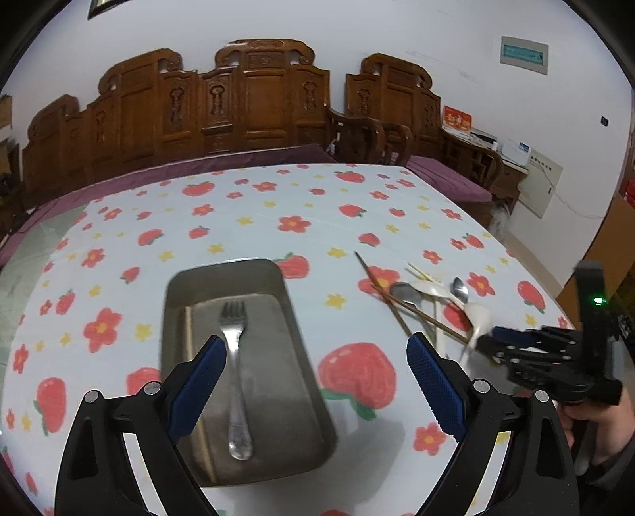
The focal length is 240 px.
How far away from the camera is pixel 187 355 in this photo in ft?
0.70

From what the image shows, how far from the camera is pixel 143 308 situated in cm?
24.9

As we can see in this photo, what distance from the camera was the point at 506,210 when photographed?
53.26 inches

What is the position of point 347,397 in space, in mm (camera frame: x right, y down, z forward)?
(28, 118, 204)

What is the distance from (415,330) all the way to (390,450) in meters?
0.14

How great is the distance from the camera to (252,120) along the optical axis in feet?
3.40

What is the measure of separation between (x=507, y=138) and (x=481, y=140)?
45.3 cm

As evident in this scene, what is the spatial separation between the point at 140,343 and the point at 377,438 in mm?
265

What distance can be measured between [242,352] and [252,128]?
1.18m

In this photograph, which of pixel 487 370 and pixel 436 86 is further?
pixel 436 86

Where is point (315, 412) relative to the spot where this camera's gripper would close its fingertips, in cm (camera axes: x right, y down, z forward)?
(-0.1, 9.2, 6.0)

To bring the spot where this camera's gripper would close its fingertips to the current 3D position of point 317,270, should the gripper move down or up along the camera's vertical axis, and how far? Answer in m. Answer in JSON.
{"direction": "up", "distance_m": 0.034}

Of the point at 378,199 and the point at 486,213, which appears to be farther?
the point at 486,213

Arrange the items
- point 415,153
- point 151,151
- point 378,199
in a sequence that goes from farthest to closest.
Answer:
1. point 415,153
2. point 151,151
3. point 378,199

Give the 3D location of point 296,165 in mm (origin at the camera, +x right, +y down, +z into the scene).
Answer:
(-58, -290, 634)

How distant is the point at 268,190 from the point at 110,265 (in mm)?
352

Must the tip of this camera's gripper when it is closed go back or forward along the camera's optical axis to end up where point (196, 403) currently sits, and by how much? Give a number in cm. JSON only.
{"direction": "back", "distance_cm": 5.6}

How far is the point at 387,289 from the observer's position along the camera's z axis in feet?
1.03

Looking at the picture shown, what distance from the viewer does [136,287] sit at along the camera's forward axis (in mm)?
271

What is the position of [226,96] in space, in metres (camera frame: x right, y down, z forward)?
(-0.454, -0.869, 0.934)

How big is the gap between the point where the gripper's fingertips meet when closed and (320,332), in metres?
0.13

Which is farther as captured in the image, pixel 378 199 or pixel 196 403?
pixel 378 199

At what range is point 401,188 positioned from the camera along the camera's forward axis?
1.920 feet

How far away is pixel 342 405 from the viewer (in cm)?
19.7

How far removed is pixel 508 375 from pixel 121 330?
1.326 ft

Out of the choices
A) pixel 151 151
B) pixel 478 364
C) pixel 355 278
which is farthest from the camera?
pixel 151 151

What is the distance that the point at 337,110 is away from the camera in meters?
1.18
